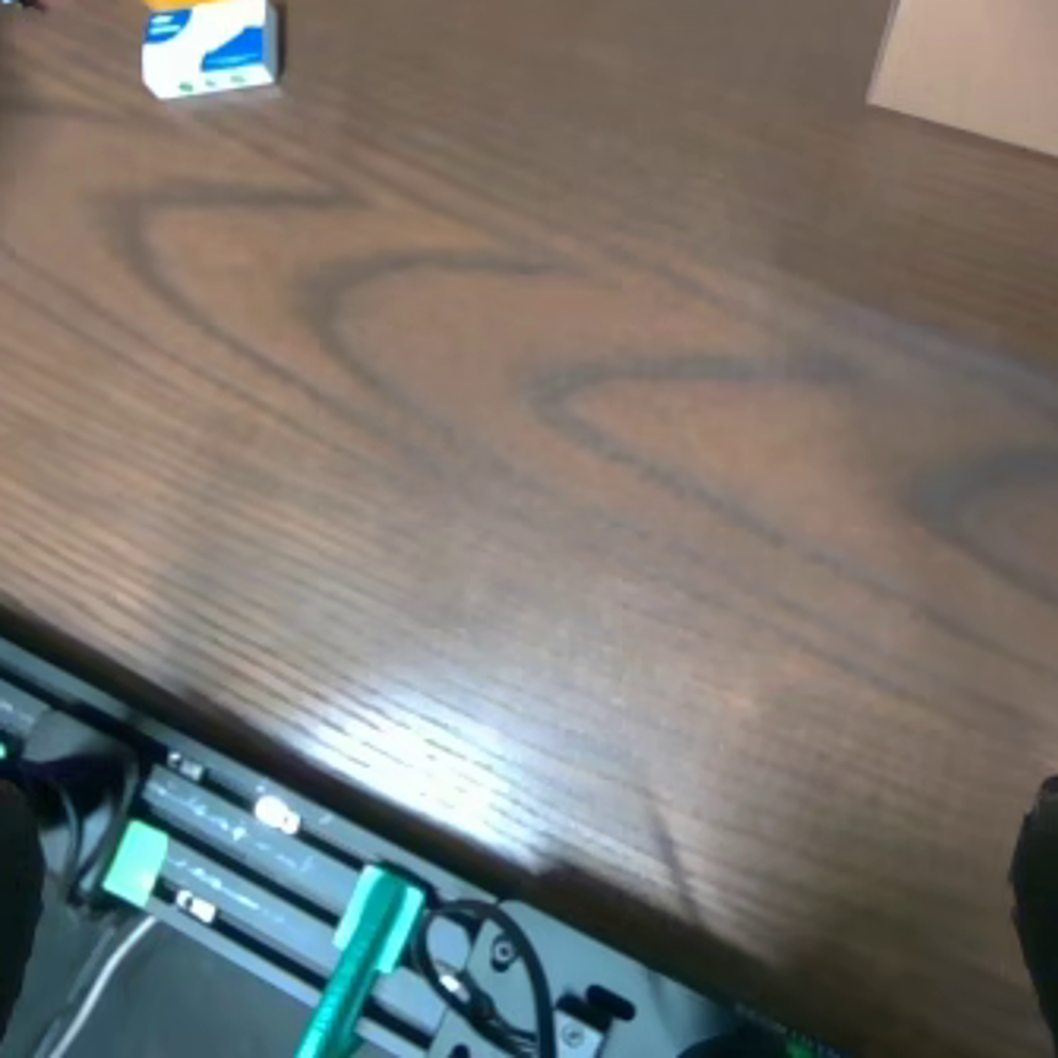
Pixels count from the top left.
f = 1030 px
<question>If the image were rotated by two quarter turns, would the small blue-and-white box at 210,45 sit on the left or right?</question>
<answer>Right.</answer>
<question>Assuming grippers parked at each side edge of the image and the closer one picks things up, will the right gripper pick up the small blue-and-white box at 210,45?</question>
<answer>No.</answer>
